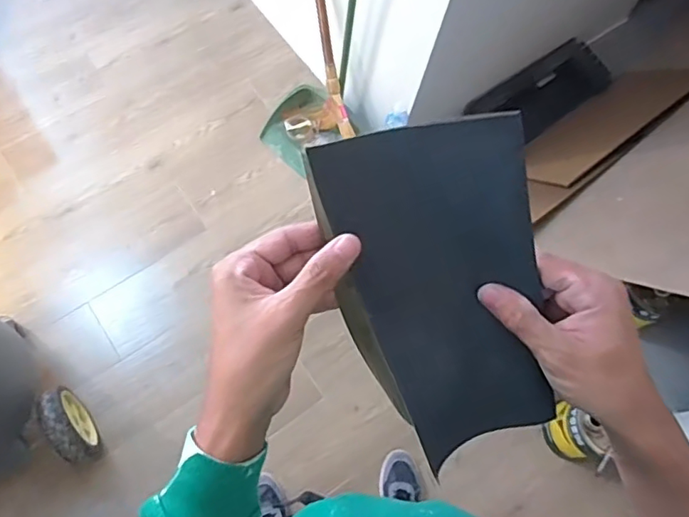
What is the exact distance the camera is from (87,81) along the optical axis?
177.8 centimetres

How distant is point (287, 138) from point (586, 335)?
1.455m

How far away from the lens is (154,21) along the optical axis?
188.1 cm

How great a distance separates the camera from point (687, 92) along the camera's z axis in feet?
5.370

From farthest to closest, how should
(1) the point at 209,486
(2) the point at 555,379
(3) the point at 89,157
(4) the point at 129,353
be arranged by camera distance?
1. (3) the point at 89,157
2. (4) the point at 129,353
3. (2) the point at 555,379
4. (1) the point at 209,486

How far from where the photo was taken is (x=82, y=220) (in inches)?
61.00

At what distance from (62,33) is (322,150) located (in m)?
1.906

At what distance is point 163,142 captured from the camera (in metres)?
1.715

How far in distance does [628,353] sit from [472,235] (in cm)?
12.1

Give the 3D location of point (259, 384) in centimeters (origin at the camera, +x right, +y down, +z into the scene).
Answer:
(-5.2, 7.6, 32.8)

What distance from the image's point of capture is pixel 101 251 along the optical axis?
154.2 cm

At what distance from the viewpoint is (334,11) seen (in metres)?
1.515

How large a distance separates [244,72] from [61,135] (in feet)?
2.057

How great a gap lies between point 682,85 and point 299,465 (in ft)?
5.028

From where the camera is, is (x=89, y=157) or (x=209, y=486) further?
(x=89, y=157)

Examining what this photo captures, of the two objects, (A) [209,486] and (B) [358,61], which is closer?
(A) [209,486]

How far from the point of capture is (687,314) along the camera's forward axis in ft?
4.666

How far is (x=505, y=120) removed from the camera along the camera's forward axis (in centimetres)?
31.9

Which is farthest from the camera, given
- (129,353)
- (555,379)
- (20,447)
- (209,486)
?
(129,353)

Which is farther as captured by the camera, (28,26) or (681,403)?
(28,26)

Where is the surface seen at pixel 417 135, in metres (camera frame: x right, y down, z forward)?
(0.044, -0.075, 0.336)

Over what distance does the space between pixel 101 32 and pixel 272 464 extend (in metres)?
1.540

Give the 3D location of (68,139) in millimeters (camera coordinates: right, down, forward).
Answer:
(-888, -384, 1711)
